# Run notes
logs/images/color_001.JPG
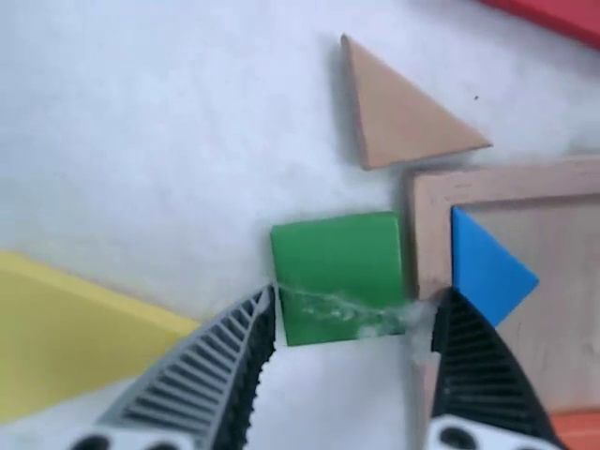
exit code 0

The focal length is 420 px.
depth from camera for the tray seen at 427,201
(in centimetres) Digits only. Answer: 11.7
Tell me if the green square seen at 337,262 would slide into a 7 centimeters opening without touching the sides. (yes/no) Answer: Yes
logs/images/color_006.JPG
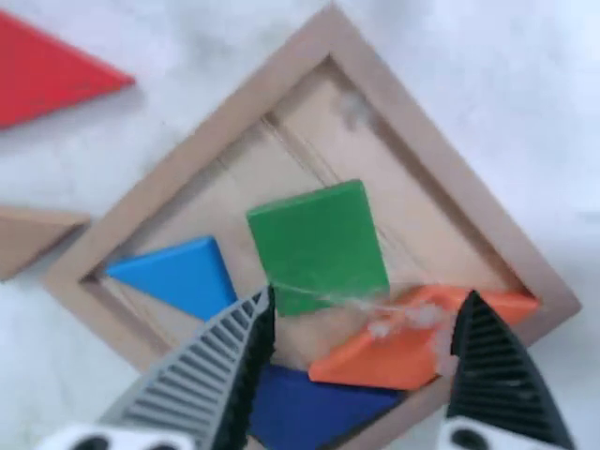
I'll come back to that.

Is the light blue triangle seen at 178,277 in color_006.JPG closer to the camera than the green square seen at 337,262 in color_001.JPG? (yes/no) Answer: No
